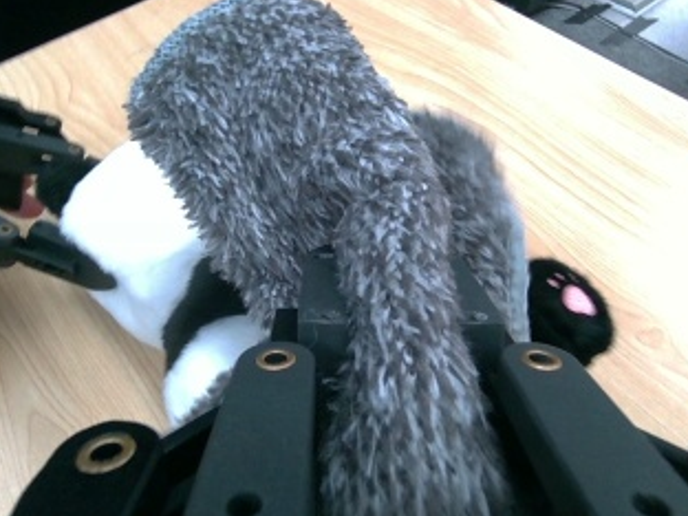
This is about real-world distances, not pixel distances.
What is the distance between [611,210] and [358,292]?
285 millimetres

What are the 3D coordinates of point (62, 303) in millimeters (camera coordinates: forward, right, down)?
(289, -171, 27)

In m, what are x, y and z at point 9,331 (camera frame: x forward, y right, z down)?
(0.280, -0.197, 0.044)

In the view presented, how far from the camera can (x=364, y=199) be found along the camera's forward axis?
0.093 m

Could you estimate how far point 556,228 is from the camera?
0.991 feet

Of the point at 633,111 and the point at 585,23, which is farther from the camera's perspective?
the point at 585,23

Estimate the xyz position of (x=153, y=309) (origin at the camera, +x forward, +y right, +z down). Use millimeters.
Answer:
(193, -77, 21)

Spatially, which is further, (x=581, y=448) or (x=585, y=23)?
(x=585, y=23)

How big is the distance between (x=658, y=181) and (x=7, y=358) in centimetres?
41.9

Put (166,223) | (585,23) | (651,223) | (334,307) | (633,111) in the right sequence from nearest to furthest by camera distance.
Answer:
(334,307)
(166,223)
(651,223)
(633,111)
(585,23)

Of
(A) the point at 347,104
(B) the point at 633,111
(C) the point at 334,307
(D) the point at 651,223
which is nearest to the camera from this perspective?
(C) the point at 334,307

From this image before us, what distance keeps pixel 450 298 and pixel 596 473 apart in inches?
1.36

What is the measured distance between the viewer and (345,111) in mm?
102

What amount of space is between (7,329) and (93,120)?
17.8 cm

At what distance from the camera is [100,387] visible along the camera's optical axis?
260 mm

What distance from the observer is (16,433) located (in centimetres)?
24.8

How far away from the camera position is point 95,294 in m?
0.222

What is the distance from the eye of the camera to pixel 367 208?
0.298ft

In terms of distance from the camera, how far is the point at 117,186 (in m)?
0.191

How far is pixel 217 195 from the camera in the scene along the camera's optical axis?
112 mm

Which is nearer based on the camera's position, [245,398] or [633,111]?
[245,398]

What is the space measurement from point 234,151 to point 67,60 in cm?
40.3
